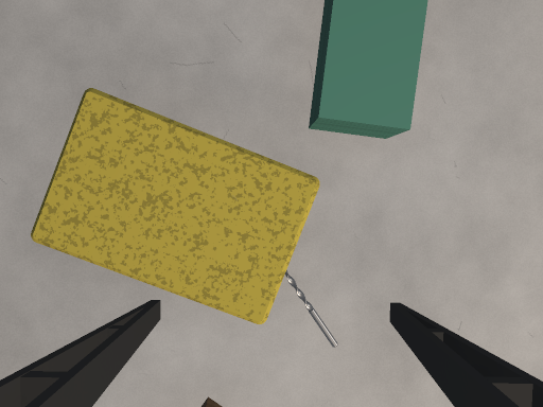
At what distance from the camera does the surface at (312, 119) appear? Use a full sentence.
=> The depth at the surface at (312, 119) is 7.2 inches.
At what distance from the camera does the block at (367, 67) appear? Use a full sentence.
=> The depth at the block at (367, 67) is 6.4 inches.
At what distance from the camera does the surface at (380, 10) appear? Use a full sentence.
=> The depth at the surface at (380, 10) is 6.4 inches.
